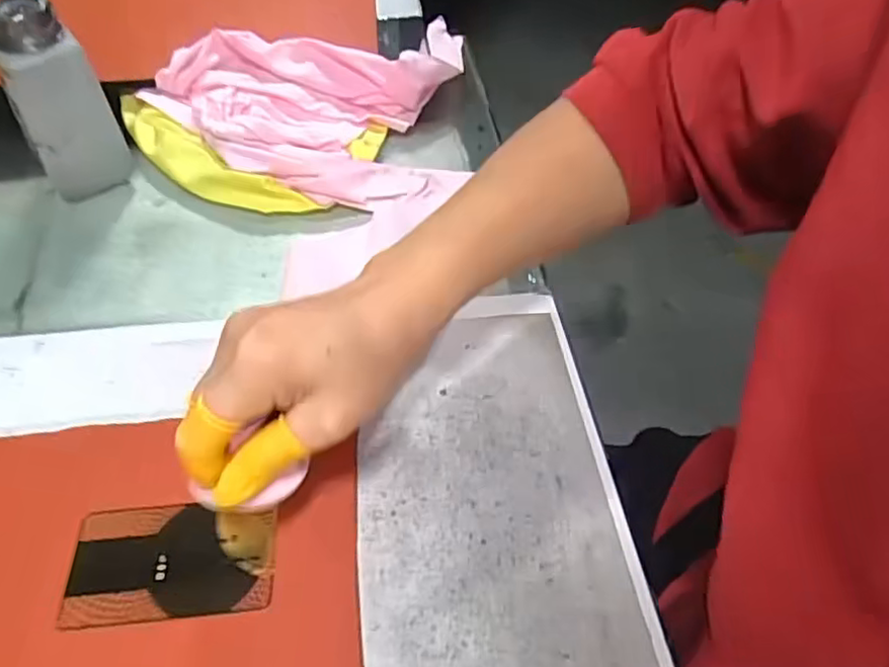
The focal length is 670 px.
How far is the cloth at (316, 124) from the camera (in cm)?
49.9
